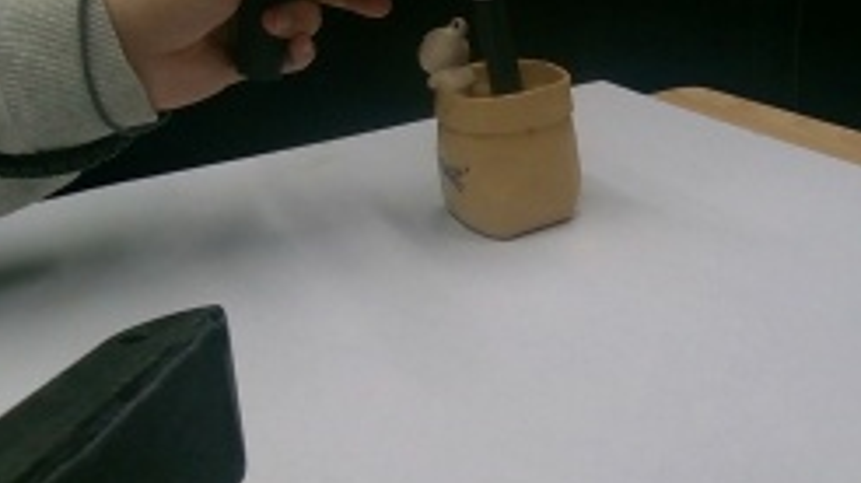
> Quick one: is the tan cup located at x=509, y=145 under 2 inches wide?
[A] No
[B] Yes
[A] No
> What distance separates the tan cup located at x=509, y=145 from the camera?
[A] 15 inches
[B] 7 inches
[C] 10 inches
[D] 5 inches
[A] 15 inches
